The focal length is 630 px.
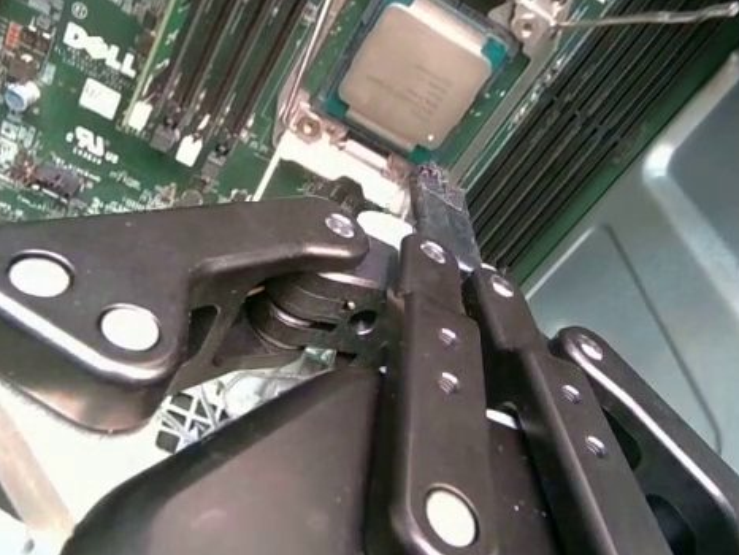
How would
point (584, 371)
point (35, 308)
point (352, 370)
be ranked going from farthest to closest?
point (584, 371) > point (352, 370) > point (35, 308)

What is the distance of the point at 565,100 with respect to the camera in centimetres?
22.4

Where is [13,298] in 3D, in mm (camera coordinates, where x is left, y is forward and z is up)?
(38, 67, -2)

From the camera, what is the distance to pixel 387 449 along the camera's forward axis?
0.240ft

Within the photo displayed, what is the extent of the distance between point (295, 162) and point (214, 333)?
13.8 cm

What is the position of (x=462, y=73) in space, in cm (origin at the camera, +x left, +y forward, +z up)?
(-3.2, 21.2, 7.0)

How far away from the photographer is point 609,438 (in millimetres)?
93

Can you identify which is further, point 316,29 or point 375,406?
point 316,29

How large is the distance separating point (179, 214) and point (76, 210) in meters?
0.19

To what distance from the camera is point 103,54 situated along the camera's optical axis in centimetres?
22.0

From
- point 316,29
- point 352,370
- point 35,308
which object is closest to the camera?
point 35,308

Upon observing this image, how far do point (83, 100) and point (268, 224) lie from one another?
0.17m

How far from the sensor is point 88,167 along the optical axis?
0.813 ft

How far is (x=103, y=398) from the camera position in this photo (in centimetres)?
6.8

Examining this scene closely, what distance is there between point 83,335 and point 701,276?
0.18 meters

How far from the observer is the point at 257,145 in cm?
24.0

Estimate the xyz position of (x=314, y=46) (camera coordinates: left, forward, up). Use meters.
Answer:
(0.019, 0.215, 0.080)

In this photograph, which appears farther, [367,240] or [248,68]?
[248,68]

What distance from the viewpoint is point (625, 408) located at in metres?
0.11

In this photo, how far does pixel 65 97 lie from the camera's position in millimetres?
231

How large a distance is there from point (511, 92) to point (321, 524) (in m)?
0.19

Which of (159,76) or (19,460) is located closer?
(19,460)

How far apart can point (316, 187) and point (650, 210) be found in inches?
4.94
